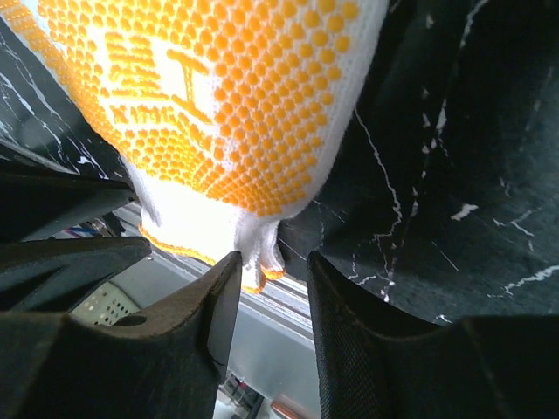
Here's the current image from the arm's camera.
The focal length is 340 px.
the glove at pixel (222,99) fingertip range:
8 centimetres
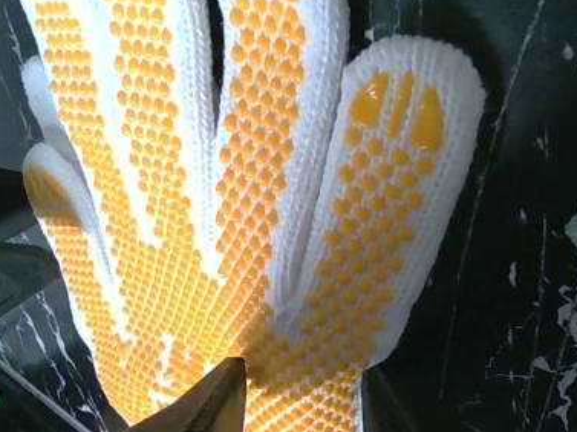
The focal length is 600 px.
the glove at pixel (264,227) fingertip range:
4 centimetres
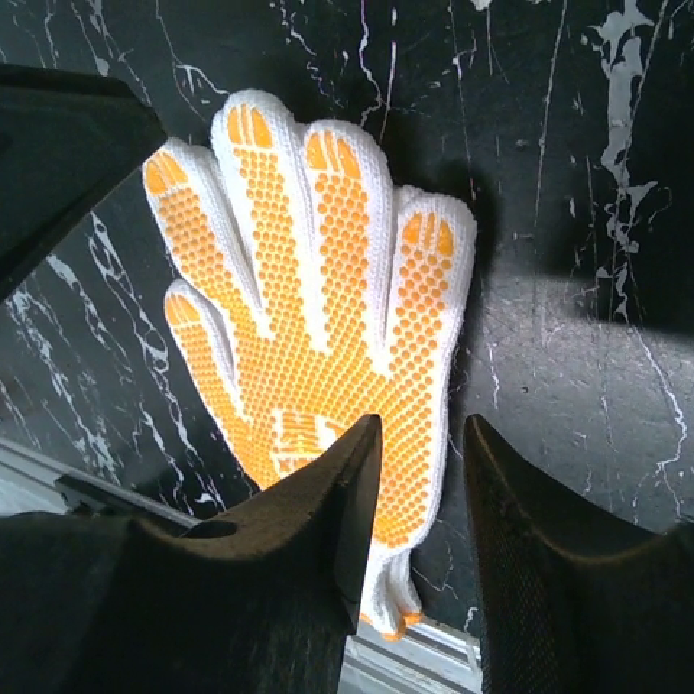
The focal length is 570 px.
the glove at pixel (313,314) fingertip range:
7 centimetres
